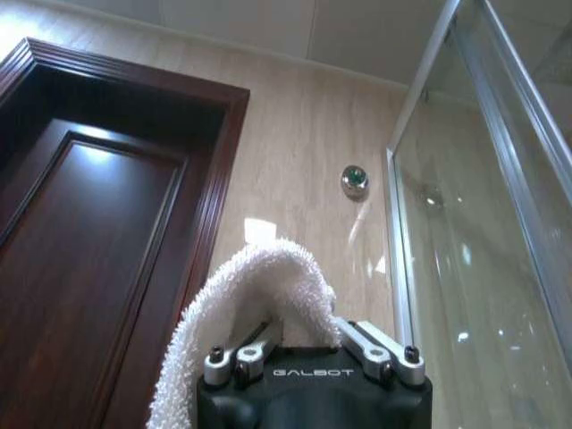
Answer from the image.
1. Report the point-to-point distance between the surface at (51, 271) and the surface at (401, 240). Measure in cm. Digits only.
102.8
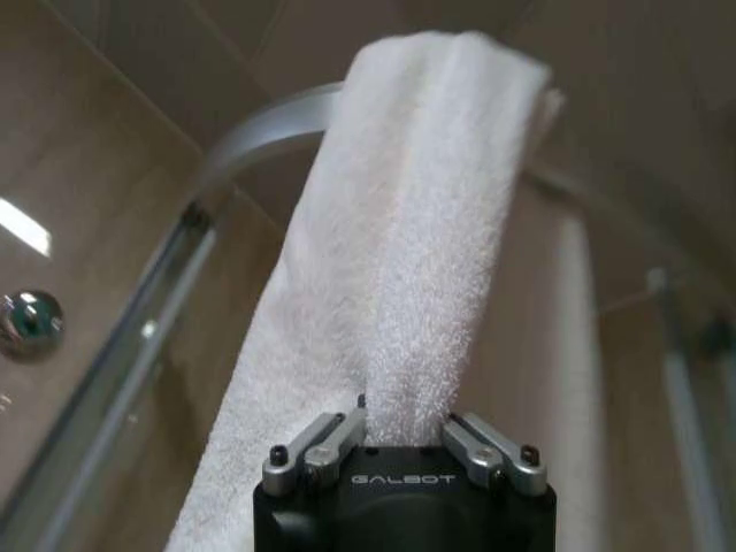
2. Report the point-to-point distance between the surface at (618, 90) and the surface at (198, 370). Measure in cm. Digits only.
93.7
